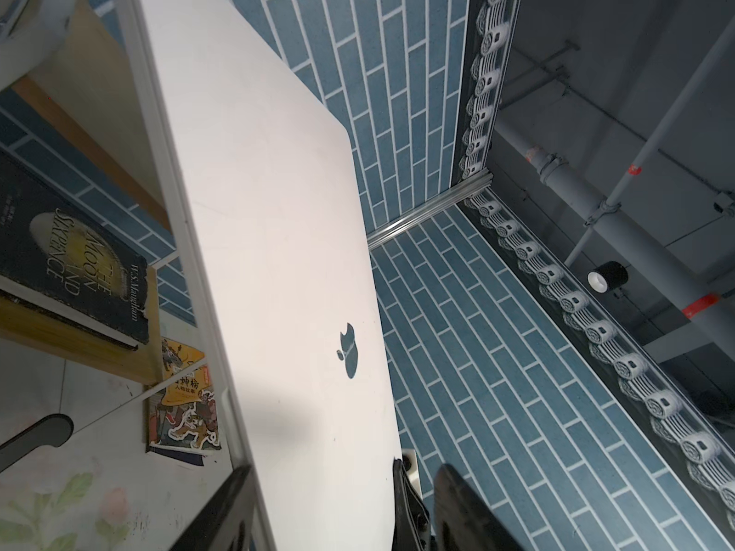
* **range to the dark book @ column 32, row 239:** 27.6 centimeters
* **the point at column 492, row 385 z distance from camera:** 73.5 centimeters
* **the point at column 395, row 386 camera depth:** 76.2 centimeters
